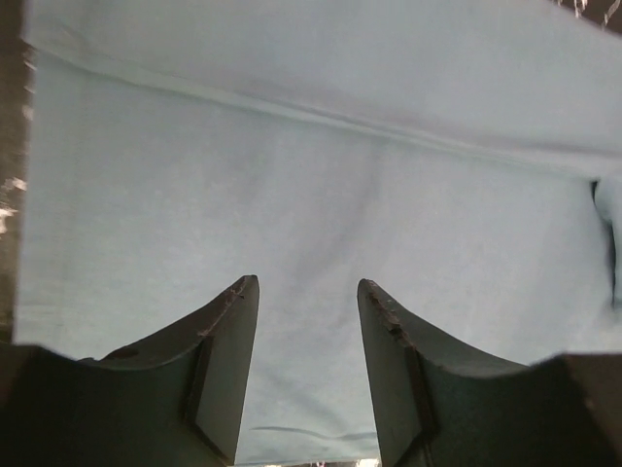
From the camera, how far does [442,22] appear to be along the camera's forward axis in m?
0.23

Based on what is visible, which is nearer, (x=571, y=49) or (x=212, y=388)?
(x=212, y=388)

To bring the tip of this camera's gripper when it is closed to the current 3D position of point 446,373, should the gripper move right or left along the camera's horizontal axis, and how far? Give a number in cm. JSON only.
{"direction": "right", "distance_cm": 2.2}

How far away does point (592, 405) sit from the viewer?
0.03 meters

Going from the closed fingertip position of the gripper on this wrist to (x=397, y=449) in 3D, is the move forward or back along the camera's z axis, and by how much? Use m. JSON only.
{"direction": "back", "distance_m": 0.064}

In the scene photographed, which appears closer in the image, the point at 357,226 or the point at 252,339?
the point at 252,339

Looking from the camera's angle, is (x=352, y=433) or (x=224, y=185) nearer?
(x=224, y=185)

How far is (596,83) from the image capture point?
28.5 cm

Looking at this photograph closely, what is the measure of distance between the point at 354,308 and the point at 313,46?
0.594 feet

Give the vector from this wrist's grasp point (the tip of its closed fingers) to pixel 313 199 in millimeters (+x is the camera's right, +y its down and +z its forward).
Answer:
(3, -44, 99)

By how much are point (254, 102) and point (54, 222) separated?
0.425 ft

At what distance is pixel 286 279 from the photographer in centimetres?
26.1

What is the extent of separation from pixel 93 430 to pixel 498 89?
0.29m

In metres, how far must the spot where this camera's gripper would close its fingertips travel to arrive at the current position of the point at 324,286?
0.12

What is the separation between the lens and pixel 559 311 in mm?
362

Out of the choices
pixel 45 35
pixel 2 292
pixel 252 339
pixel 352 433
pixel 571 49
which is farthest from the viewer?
pixel 352 433

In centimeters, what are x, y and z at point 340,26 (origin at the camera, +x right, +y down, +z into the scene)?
(1.6, -12.2, 21.9)

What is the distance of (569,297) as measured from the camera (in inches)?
14.13

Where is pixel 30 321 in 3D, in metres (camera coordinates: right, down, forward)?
(-0.166, 0.050, 0.220)

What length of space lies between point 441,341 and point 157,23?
0.20m

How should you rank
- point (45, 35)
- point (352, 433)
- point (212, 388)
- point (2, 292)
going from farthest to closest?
1. point (352, 433)
2. point (2, 292)
3. point (45, 35)
4. point (212, 388)

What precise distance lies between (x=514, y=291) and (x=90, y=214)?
0.33 metres

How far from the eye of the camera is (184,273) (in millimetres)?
239

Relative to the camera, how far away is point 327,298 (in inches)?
10.88

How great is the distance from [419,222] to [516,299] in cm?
13.7

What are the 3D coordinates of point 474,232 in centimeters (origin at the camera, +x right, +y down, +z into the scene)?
(12.8, -0.4, 29.7)

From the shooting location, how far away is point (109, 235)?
21.8 centimetres
